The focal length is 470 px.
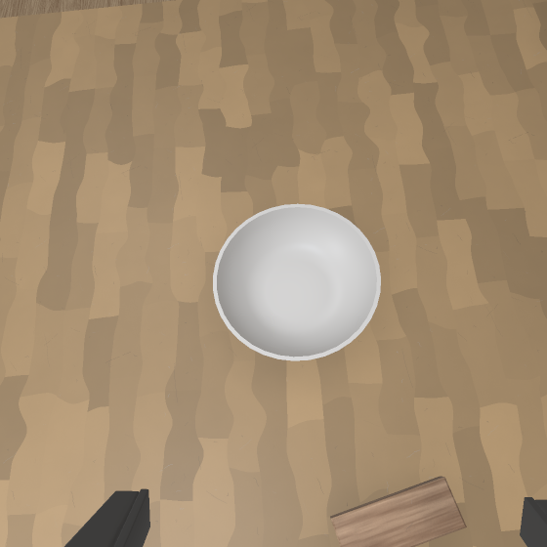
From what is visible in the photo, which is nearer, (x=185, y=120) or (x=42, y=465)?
(x=42, y=465)

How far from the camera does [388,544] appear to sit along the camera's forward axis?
30.0 cm

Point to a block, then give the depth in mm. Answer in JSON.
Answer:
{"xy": [401, 518], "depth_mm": 305}

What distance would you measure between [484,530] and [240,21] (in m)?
0.512

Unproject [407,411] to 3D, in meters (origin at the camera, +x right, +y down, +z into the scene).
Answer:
(0.098, 0.101, 0.344)

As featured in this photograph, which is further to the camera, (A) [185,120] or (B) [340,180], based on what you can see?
(A) [185,120]

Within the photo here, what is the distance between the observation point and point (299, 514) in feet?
1.063

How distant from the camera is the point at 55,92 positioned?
0.483m

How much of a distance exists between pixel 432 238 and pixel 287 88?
0.207 m

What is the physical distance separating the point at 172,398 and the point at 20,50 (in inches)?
16.47

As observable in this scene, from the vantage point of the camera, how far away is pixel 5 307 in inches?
15.64

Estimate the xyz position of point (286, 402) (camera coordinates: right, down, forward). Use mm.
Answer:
(10, 97, 352)

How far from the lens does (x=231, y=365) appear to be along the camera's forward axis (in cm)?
36.6

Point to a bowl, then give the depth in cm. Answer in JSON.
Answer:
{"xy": [296, 282], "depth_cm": 38.3}

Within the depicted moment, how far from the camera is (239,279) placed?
1.243 feet

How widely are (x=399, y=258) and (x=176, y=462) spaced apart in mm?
236

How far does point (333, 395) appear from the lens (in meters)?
0.352

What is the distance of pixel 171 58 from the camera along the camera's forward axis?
0.489 meters

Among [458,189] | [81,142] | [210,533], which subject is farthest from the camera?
[81,142]
